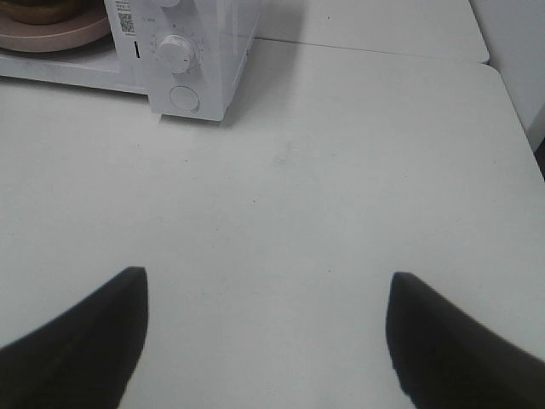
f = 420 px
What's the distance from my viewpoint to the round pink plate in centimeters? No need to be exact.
Roughly 55 centimeters from the viewpoint.
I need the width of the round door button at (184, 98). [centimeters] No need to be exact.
Around 3 centimeters across.
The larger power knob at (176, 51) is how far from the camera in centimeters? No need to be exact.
45 centimeters, roughly.
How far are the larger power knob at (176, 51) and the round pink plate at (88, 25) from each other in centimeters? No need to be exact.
Straight line: 18 centimeters.
